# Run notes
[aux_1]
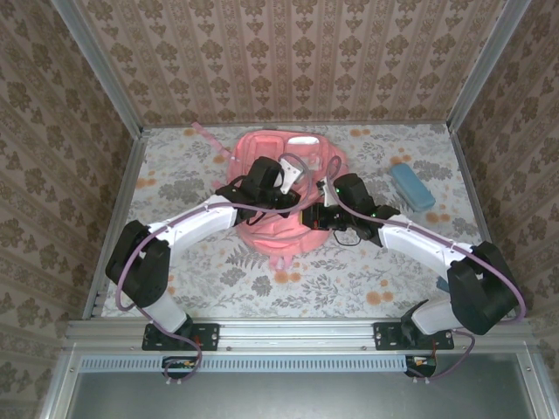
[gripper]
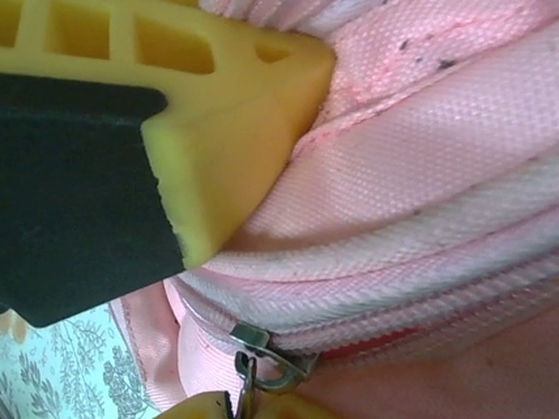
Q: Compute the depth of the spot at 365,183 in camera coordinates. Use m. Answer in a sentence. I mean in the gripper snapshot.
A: The distance between the lens and the spot at 365,183 is 0.070 meters.
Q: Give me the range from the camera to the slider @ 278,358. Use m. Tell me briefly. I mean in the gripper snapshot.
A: The camera depth at the slider @ 278,358 is 0.089 meters.
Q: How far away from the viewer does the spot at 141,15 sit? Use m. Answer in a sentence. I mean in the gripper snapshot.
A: The estimated depth of the spot at 141,15 from the camera is 0.068 meters.
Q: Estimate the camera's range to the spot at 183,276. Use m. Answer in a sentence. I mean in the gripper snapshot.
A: From where the picture was taken, the spot at 183,276 is about 0.098 meters away.
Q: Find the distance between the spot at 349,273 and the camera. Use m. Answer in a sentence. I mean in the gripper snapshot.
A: From the lens, the spot at 349,273 is about 0.071 meters away.
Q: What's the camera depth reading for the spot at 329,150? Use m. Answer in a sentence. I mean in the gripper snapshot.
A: Measured from the camera, the spot at 329,150 is 0.077 meters away.
